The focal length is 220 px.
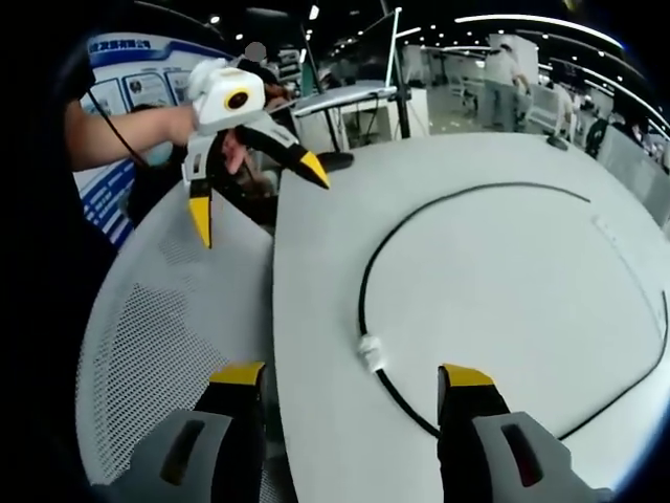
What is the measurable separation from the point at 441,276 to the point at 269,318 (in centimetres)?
20.7

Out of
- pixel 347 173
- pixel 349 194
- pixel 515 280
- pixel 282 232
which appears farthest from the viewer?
pixel 347 173

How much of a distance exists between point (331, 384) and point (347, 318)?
6.8cm

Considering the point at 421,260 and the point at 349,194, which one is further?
the point at 349,194

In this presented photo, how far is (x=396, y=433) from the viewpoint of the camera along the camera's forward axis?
0.439ft

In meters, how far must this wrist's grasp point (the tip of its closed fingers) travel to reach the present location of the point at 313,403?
0.08

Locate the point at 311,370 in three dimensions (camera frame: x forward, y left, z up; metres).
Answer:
(0.186, 0.031, -0.101)

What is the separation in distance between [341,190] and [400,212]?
0.13m

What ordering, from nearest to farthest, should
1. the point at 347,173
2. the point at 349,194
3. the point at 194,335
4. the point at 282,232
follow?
the point at 194,335 → the point at 282,232 → the point at 349,194 → the point at 347,173

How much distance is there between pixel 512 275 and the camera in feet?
0.67

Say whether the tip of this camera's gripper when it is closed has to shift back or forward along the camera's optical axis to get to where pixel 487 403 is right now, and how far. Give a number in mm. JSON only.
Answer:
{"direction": "back", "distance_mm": 68}

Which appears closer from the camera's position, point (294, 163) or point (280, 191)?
point (294, 163)

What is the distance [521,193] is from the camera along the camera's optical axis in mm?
294

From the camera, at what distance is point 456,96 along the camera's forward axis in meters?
3.14

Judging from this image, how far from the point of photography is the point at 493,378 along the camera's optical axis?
0.14m

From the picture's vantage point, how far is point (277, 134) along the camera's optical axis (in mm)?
224

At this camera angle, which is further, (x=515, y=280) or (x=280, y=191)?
(x=280, y=191)

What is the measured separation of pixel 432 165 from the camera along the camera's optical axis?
0.40m

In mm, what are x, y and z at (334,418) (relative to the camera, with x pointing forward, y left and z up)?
(152, 9, -132)

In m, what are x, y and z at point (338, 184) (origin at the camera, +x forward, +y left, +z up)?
(0.402, 0.012, 0.144)

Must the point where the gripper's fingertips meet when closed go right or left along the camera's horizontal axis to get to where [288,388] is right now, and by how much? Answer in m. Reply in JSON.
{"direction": "left", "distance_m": 0.056}

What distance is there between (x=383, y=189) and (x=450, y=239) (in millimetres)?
156

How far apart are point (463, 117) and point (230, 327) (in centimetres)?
437.1

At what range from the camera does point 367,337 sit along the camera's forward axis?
0.627 ft

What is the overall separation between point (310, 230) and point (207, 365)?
230 mm

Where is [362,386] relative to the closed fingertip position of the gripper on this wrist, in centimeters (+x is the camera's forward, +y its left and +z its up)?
(4.3, -1.1, -4.5)

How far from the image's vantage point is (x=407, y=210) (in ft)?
1.02
